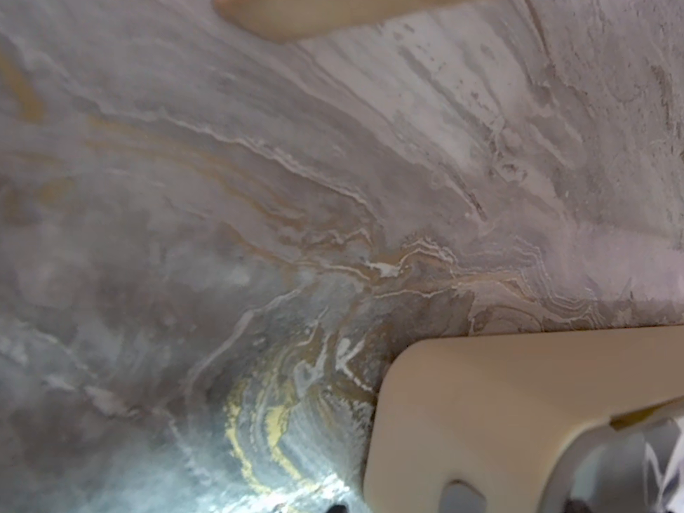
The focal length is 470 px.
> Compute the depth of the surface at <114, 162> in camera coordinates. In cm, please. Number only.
9.6
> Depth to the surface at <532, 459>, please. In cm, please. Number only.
8.7
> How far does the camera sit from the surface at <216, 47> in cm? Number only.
9.9
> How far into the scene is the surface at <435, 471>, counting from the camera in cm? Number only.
11.0
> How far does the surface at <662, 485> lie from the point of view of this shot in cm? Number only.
10.3
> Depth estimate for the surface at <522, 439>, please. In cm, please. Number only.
9.1
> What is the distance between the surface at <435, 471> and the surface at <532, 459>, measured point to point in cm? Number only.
2.9
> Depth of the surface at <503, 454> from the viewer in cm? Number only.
9.2
